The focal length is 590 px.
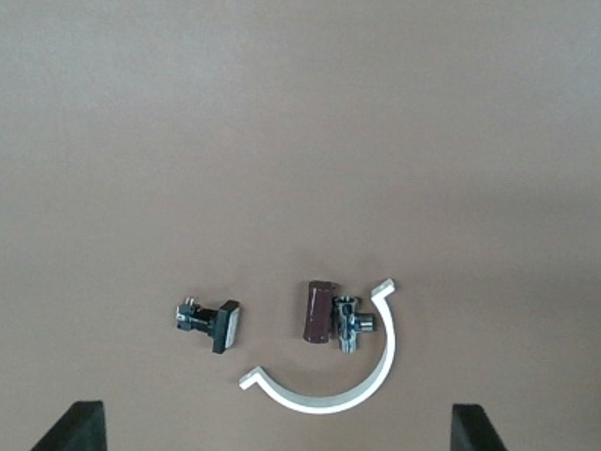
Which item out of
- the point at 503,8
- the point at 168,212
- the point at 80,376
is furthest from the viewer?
the point at 80,376

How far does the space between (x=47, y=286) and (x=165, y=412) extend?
0.192 m

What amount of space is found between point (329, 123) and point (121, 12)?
23.8cm

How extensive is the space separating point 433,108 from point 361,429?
36.1 cm

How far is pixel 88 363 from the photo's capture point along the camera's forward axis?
666 millimetres

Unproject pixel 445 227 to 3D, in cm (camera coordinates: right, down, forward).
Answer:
(15.3, 0.2, 61.3)

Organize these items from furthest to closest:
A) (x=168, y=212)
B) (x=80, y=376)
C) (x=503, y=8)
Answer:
(x=80, y=376)
(x=168, y=212)
(x=503, y=8)

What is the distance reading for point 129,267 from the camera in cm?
64.2

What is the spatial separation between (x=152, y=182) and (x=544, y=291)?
433 mm

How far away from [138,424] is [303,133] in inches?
14.94

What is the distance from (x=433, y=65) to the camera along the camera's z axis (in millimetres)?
583

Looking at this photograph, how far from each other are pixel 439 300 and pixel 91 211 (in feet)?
1.264

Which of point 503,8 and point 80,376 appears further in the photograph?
point 80,376

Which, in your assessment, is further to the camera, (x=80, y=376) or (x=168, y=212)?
(x=80, y=376)

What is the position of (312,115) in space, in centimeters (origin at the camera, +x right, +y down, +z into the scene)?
(1.3, -11.3, 60.0)

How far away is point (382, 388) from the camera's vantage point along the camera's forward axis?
0.650m

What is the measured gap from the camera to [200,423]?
0.671 meters

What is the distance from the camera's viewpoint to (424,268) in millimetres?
623

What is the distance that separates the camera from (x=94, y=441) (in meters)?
0.148

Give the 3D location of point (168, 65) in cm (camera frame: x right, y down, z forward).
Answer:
(-13.4, -16.3, 59.9)

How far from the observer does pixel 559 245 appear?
2.001 ft

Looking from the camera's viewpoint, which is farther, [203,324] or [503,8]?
[203,324]

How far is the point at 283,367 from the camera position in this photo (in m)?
0.653
